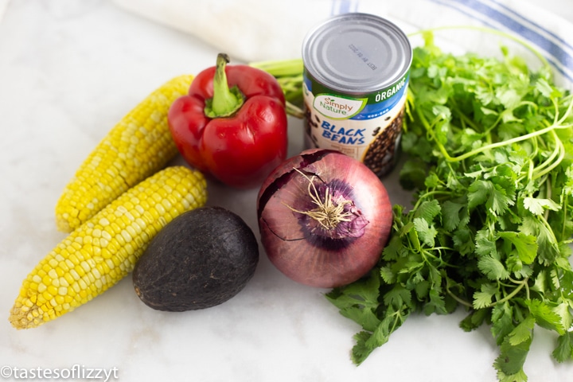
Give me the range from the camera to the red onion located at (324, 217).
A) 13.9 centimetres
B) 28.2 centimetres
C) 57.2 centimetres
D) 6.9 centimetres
C) 57.2 centimetres

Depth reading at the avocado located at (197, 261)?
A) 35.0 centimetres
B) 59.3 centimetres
B) 59.3 centimetres

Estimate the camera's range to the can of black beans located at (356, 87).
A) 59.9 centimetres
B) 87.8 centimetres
A) 59.9 centimetres

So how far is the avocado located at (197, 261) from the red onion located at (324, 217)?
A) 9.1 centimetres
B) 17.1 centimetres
A) 9.1 centimetres

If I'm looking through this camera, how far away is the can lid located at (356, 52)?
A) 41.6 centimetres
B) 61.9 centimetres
B) 61.9 centimetres

